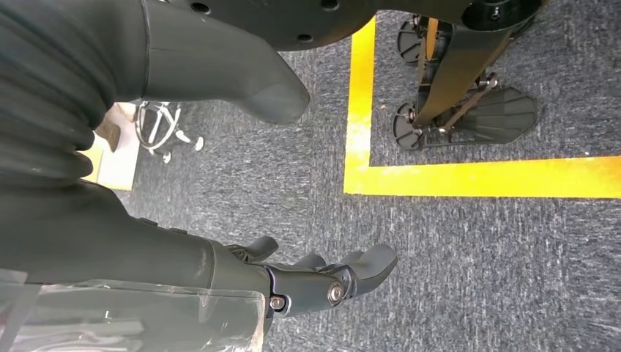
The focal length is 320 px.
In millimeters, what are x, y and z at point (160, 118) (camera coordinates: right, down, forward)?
(-675, -282, 1435)

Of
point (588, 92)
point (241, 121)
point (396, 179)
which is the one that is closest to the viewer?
point (588, 92)

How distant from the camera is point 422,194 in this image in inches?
27.45

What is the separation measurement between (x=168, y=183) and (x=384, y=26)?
3.573ft

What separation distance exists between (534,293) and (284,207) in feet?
2.068

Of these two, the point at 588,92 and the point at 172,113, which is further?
the point at 172,113

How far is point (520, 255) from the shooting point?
0.570 m

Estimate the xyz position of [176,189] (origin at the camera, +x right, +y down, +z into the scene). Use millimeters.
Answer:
(-562, 40, 1344)

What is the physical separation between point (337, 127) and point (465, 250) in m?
0.439

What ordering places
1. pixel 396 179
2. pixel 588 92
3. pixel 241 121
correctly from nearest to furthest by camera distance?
1. pixel 588 92
2. pixel 396 179
3. pixel 241 121

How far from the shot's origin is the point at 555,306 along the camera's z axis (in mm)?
530

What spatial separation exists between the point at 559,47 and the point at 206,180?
3.587ft

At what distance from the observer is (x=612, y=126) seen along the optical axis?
0.516m

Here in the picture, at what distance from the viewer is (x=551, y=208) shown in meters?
0.551

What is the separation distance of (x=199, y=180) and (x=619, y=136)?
3.920 ft

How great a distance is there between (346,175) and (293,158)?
7.87 inches

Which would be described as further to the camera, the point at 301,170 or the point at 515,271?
the point at 301,170

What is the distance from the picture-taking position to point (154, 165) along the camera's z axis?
1509 millimetres

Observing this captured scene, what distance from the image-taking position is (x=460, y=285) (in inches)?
24.52

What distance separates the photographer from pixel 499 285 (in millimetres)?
583

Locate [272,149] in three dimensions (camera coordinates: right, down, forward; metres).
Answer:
(-0.118, -0.100, 1.020)

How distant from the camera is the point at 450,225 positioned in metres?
0.652
